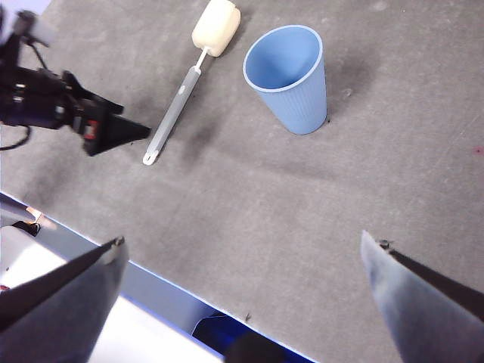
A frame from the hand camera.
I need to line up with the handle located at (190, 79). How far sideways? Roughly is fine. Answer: left by 9 cm
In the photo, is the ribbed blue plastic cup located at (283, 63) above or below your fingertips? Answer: above
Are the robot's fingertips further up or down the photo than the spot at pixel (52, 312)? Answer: up
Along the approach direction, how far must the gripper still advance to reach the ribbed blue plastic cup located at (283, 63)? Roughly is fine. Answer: 30 cm
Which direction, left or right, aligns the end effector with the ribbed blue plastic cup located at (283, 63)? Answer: right
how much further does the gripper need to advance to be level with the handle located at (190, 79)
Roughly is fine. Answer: 42 cm
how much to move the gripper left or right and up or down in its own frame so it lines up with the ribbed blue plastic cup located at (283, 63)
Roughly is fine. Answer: right by 4 cm, then up by 6 cm
